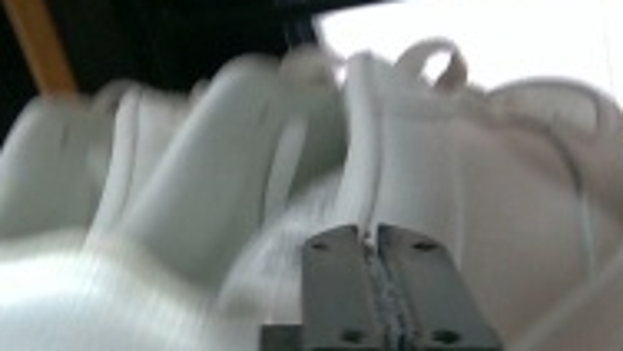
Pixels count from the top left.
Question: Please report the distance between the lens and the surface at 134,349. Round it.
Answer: 11 centimeters

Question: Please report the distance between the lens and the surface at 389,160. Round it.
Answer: 14 centimeters

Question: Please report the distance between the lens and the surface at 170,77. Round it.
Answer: 164 centimeters

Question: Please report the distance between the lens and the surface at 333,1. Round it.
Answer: 134 centimeters

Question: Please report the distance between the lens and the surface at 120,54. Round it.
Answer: 159 centimeters

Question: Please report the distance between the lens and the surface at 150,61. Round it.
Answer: 162 centimeters

